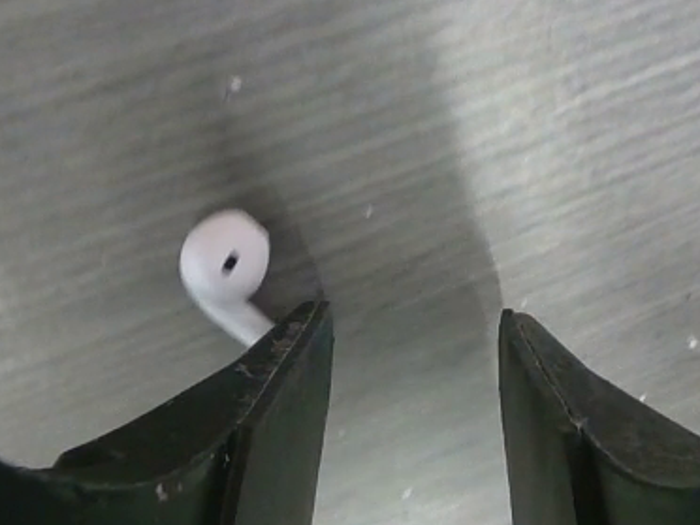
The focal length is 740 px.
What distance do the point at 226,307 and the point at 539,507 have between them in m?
0.070

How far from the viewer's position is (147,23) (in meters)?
0.129

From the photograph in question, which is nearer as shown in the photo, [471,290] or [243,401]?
[243,401]

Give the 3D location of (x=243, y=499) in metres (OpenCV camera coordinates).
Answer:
(-0.011, 0.025, 0.079)

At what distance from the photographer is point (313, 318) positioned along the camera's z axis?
0.445ft

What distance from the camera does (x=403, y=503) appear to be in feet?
0.566

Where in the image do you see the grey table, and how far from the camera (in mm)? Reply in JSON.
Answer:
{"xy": [667, 8], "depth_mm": 143}

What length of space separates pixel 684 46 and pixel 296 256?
0.299ft

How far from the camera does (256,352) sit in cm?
11.6

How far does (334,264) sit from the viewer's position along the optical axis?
0.149 meters

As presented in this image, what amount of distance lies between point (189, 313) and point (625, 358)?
100mm

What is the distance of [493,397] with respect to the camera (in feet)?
0.548

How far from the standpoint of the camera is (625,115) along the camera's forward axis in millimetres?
149

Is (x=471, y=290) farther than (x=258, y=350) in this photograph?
Yes

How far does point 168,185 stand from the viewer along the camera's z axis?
139mm

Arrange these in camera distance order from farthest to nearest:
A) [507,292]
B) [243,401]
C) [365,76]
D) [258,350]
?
[507,292] > [365,76] > [258,350] > [243,401]

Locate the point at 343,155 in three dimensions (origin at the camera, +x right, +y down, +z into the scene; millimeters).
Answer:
(-1, -21, 142)

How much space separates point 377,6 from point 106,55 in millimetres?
48
